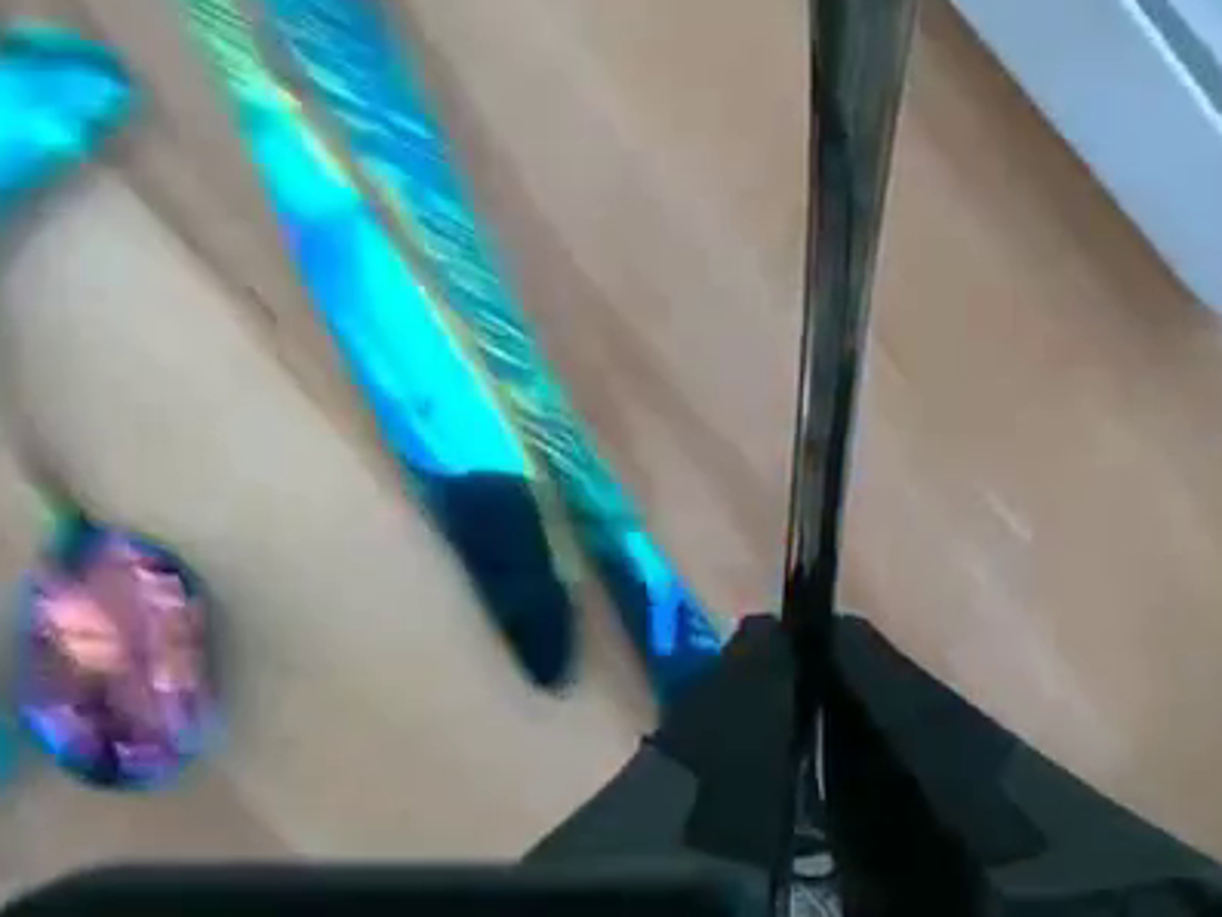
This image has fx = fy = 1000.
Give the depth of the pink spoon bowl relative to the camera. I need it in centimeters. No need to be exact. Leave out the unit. 16
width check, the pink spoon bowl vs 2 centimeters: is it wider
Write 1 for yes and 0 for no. 1
